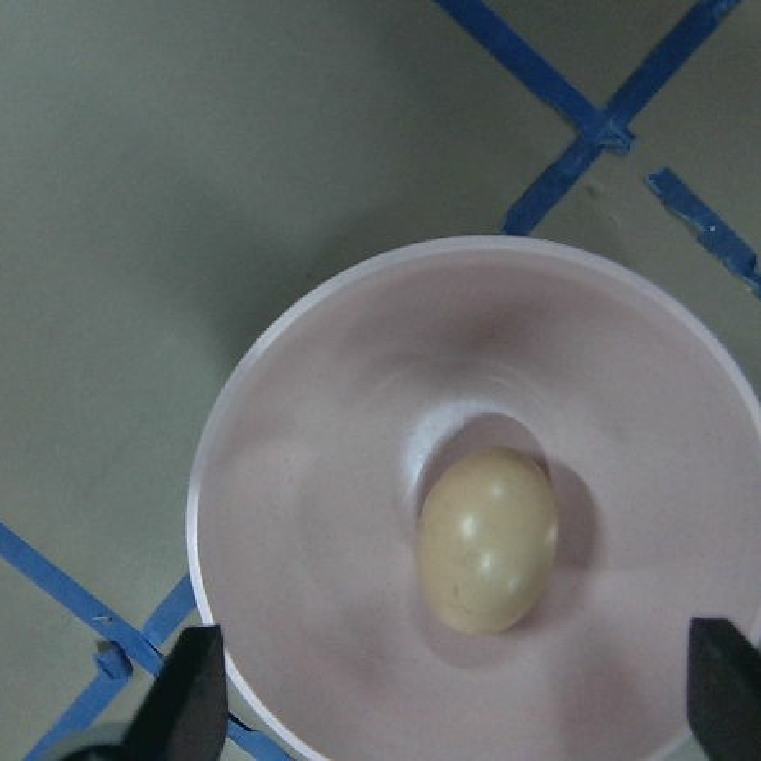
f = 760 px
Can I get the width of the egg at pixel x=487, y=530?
0.041 m

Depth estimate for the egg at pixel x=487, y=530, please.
0.220 m

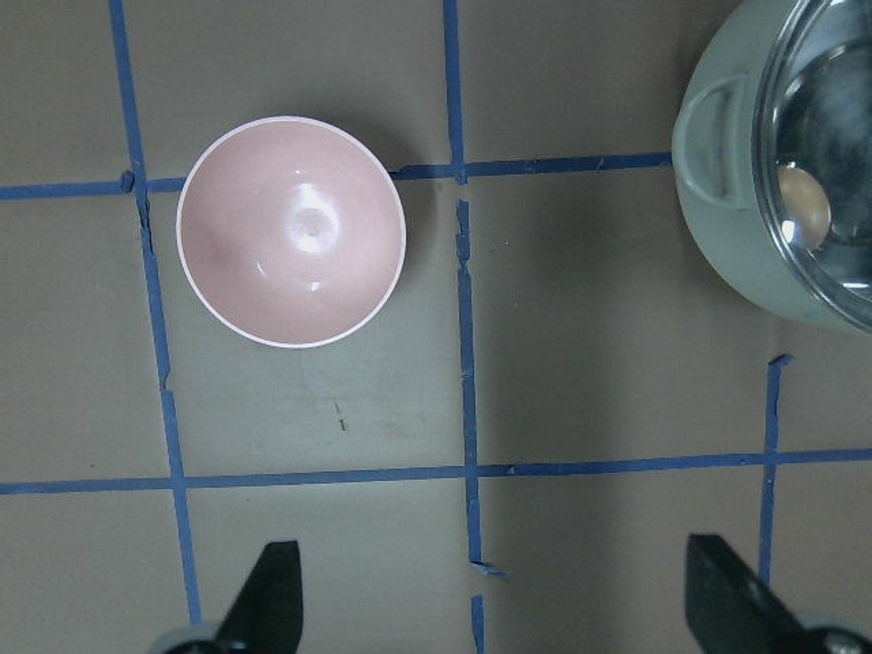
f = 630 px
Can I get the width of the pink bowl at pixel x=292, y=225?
0.148 m

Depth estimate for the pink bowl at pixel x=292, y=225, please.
0.466 m

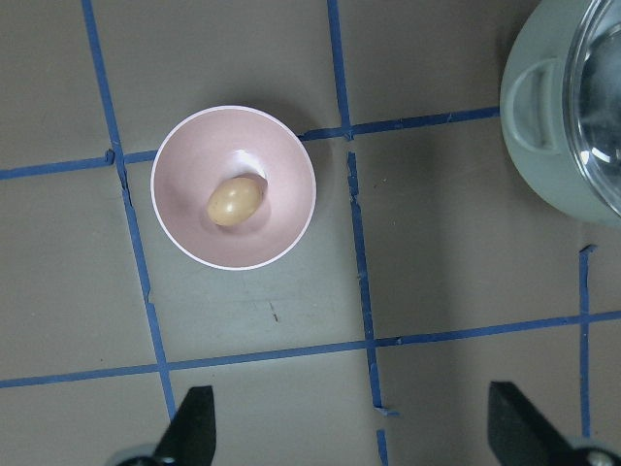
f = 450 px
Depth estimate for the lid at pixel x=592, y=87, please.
0.405 m

